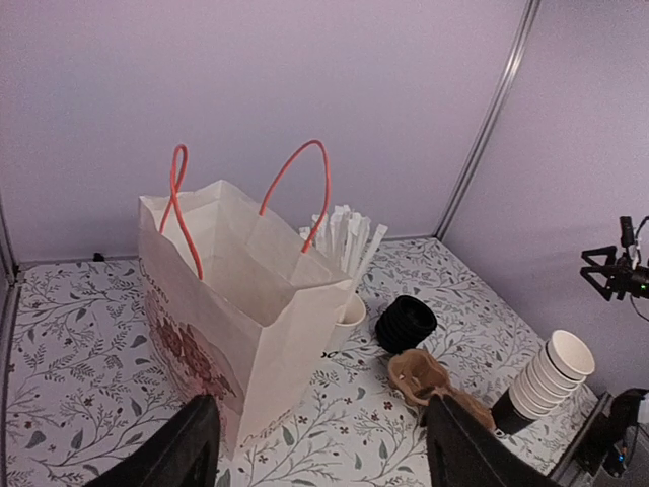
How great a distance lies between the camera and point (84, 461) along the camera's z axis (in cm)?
29.1

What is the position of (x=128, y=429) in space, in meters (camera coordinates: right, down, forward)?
(-0.249, 0.246, 0.351)

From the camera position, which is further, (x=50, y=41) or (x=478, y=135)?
(x=478, y=135)

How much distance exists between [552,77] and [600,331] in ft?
2.26

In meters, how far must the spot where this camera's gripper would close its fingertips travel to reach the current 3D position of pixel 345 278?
0.21

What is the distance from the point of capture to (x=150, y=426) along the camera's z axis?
367 mm

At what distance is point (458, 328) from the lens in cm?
71.7

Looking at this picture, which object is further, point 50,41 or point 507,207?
point 507,207

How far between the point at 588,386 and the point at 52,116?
1.32 meters

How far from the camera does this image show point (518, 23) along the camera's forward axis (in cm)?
75.6

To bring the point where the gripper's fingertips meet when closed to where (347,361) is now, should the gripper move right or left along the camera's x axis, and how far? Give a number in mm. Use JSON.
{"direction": "right", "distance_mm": 43}

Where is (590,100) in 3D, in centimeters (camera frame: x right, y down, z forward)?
(69.1, -35.3, 65.3)

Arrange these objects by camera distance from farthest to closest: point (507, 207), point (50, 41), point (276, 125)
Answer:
point (507, 207), point (276, 125), point (50, 41)

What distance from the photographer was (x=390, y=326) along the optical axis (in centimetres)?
58.5

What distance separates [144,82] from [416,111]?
0.60 m

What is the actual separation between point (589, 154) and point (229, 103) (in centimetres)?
85.3

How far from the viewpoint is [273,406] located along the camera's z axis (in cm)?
34.4

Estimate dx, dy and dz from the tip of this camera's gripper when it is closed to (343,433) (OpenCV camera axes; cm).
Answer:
(3.1, 22.9, 35.0)

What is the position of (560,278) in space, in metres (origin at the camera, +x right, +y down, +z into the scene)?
(0.641, 0.107, 0.774)

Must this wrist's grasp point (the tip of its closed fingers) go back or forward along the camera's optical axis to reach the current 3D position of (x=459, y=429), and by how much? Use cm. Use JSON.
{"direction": "back", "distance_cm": 2.4}

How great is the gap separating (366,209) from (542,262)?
0.52 meters

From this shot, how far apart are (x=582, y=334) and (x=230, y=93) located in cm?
100.0

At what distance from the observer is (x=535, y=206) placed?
83.0 centimetres

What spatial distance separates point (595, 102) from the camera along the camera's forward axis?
0.64 metres

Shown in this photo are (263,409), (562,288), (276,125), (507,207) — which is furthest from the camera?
(507,207)

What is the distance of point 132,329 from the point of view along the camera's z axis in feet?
1.58

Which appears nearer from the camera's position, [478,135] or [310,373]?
[310,373]
